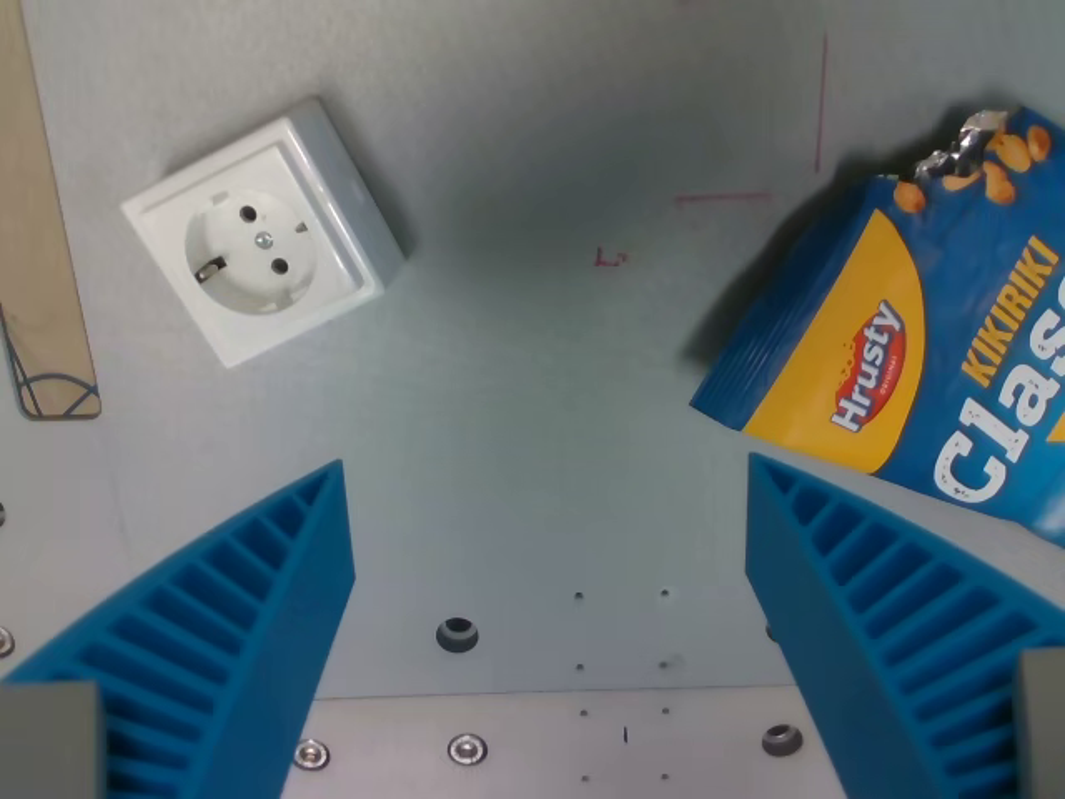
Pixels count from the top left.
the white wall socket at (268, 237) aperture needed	7.0 centimetres
